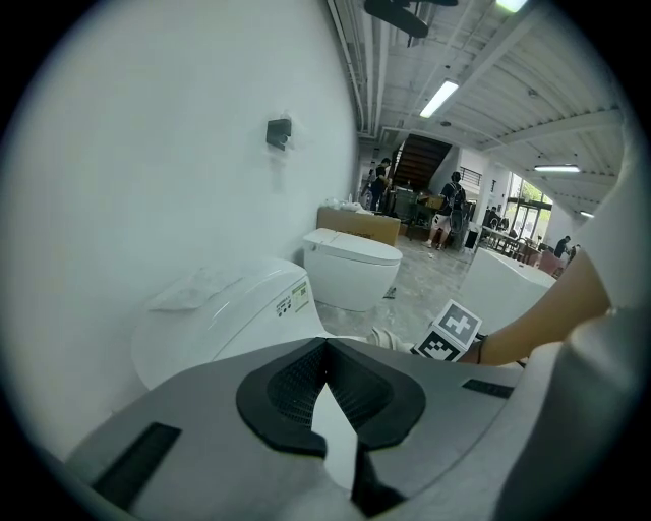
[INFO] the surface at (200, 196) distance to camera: 0.39 meters
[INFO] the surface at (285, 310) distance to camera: 0.34 meters
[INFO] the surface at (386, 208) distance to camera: 4.25 meters
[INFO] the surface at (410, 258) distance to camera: 2.42 meters
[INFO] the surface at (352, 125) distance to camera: 2.54 meters
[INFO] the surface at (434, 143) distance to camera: 3.25 meters
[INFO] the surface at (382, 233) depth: 1.50 meters
